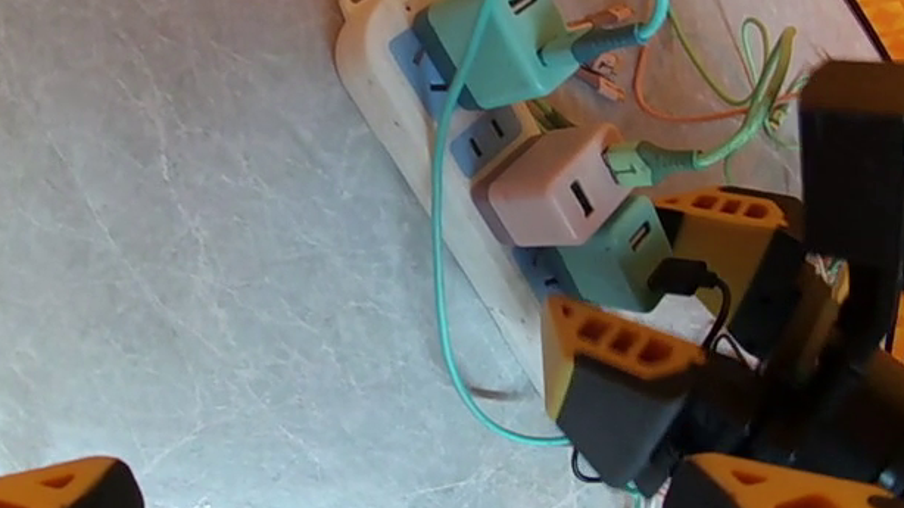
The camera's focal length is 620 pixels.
If a crop box centered on the cream plastic power strip were slid until it was centered on the teal adapter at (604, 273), would it slide right or left?
right
Suppose the teal adapter and the cream plastic power strip swapped positions. From the camera's view, which side of the teal adapter would the cream plastic power strip sit on, left or right?
right
